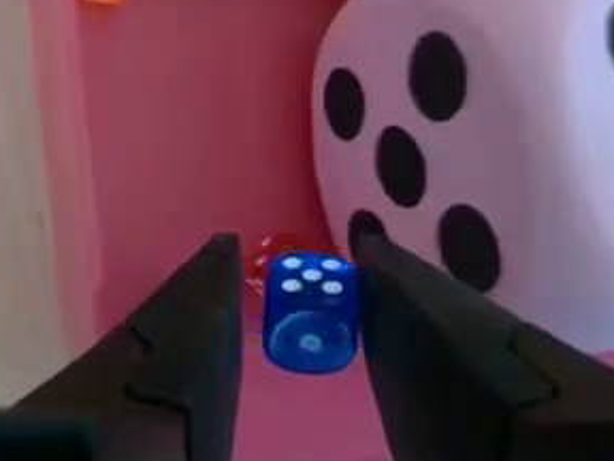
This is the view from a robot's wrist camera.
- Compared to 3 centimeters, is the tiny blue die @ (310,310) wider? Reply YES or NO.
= NO
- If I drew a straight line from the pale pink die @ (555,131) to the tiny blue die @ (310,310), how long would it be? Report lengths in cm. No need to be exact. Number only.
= 5
